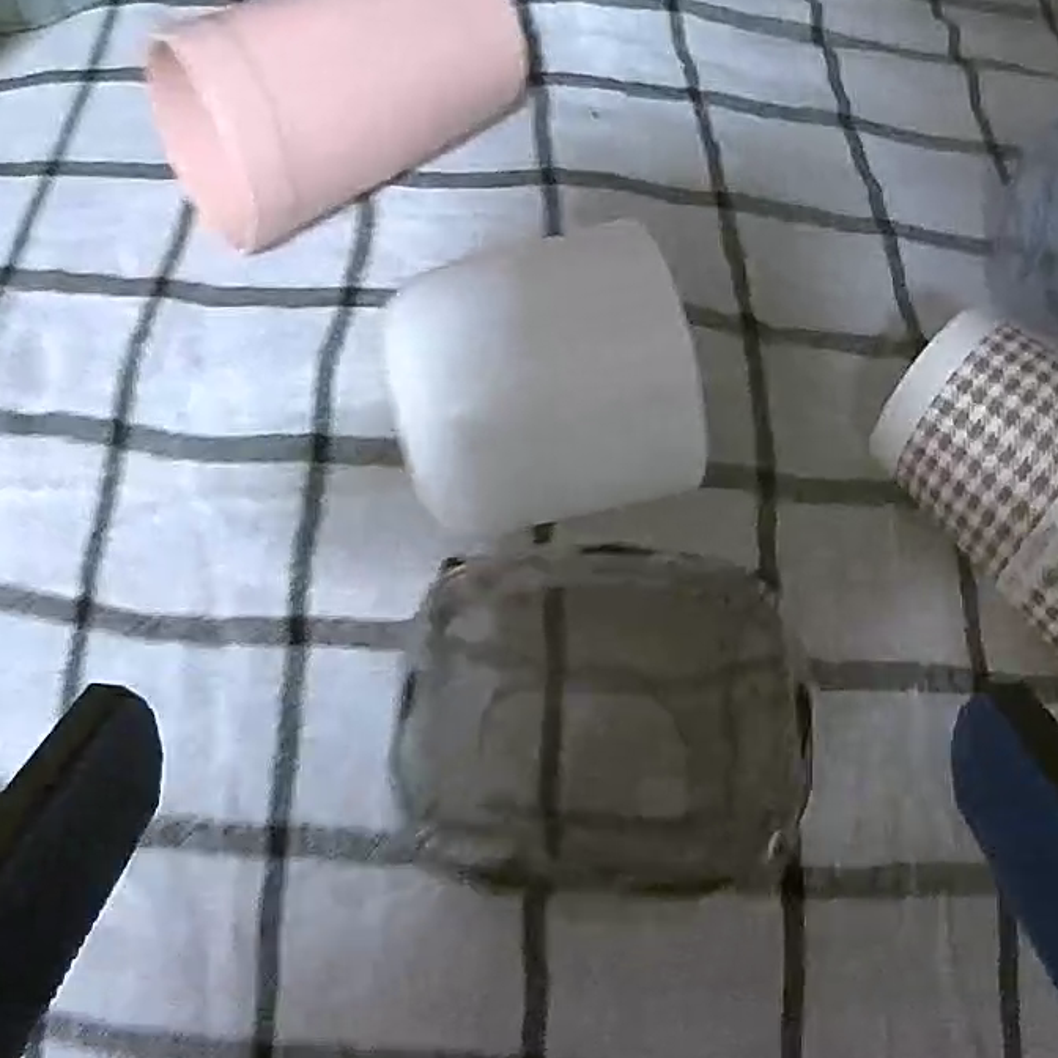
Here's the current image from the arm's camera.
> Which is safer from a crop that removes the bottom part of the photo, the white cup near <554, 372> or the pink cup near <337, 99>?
The pink cup.
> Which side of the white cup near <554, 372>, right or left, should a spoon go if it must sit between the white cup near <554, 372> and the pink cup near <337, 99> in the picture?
Left.
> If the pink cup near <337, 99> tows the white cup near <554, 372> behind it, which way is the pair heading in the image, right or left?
Left.
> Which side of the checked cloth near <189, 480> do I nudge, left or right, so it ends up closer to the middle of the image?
Left.
